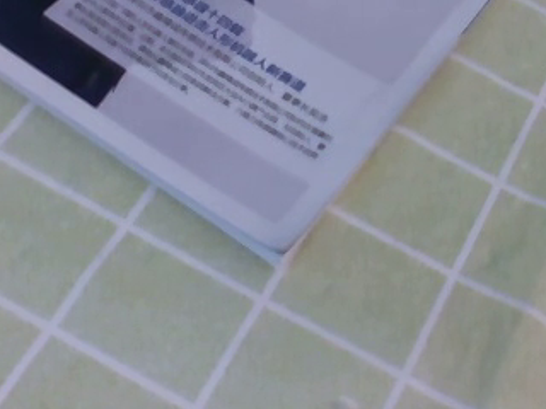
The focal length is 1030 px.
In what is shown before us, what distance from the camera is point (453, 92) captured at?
365mm

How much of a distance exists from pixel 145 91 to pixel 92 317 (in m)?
0.081

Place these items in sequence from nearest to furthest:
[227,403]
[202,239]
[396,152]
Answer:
[227,403], [202,239], [396,152]

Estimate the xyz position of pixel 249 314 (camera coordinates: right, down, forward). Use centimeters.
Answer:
(-0.7, 3.3, 31.5)

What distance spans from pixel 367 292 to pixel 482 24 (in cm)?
12.1

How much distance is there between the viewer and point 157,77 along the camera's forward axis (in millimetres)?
348

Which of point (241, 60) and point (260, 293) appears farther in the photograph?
point (241, 60)

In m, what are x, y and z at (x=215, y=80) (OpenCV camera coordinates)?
(-0.019, -0.042, 0.351)

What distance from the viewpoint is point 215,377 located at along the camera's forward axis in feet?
0.997

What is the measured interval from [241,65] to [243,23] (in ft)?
0.061

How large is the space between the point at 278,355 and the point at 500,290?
0.250 ft

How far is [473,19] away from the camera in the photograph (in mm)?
382

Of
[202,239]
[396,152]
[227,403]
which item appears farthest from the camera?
[396,152]

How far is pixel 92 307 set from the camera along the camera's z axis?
30.9cm

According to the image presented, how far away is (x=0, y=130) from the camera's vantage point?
1.090 ft

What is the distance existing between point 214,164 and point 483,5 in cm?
12.7

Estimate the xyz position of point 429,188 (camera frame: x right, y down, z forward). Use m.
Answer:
(0.052, -0.005, 0.345)

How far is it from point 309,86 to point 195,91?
4.0 cm

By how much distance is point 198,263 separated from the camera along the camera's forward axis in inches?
12.61

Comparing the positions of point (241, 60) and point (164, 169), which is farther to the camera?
point (241, 60)

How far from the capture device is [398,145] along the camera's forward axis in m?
0.351

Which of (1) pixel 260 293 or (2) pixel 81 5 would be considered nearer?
(1) pixel 260 293

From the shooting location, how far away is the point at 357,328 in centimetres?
31.7
